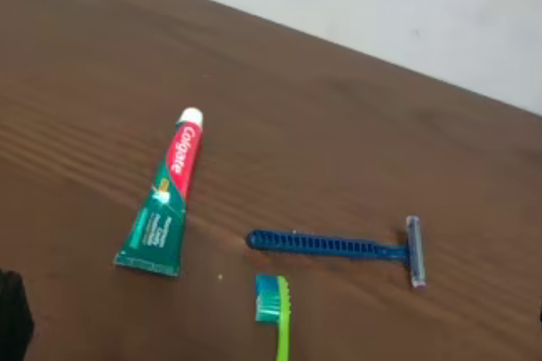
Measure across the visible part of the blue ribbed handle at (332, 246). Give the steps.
Real span ≈ 10.6 cm
Edge pixels: (246, 238), (406, 254)
Span in pixels = √((406 − 246)² + (254 − 238)²) = 161 px
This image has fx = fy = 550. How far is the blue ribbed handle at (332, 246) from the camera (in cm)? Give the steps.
Depth = focal length × real span / span in pixels = 550 × 10.6 / 161 = 36.2 cm
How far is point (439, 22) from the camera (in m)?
0.59
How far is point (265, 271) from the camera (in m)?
0.32
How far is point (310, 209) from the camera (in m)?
0.38
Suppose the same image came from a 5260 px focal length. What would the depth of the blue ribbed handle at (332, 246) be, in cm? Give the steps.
Depth = focal length × real span / span in pixels = 5260 × 10.6 / 161 = 346.3 cm
